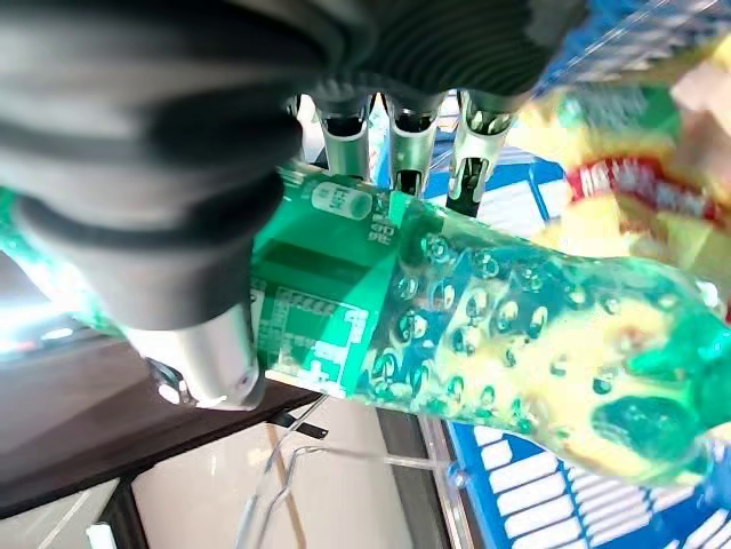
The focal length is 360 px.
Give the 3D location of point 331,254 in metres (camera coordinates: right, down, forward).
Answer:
(-0.005, -0.011, 0.104)

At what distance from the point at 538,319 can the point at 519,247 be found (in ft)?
0.071

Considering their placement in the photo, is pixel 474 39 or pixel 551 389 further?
pixel 551 389

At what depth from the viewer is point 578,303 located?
101mm

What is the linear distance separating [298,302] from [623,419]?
0.311 feet

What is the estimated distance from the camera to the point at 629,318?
0.324ft

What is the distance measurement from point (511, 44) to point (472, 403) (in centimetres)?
9.0

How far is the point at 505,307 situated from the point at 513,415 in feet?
0.107

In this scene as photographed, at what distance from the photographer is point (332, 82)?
0.309 ft

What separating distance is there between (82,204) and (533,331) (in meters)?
0.106

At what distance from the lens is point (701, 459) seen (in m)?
0.095

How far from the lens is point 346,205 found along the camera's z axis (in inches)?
4.20

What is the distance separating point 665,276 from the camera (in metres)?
0.104

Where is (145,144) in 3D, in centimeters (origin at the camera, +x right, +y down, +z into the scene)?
(-2.3, -1.7, 4.2)

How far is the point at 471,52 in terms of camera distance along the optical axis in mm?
71

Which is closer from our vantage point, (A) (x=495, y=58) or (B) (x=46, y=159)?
(B) (x=46, y=159)

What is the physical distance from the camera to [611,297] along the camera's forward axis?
0.331 ft

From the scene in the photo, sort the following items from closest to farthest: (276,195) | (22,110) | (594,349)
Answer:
1. (22,110)
2. (276,195)
3. (594,349)

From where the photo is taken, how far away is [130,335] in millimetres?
72

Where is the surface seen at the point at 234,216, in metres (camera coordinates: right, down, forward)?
(-0.018, -0.012, 0.057)

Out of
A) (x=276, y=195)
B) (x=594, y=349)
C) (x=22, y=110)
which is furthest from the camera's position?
(x=594, y=349)

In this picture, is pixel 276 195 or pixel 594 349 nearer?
pixel 276 195

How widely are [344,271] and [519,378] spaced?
5.9cm
